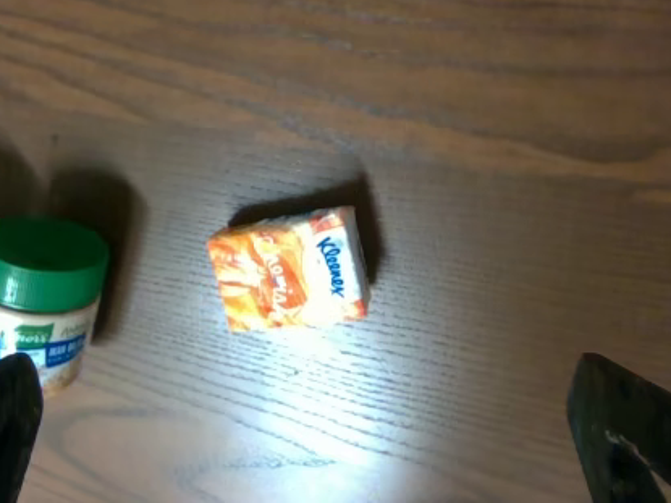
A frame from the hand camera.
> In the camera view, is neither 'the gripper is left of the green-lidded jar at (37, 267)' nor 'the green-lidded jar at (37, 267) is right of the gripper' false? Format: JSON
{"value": "no"}
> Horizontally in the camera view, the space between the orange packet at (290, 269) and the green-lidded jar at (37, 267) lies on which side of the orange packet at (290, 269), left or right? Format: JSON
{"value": "left"}
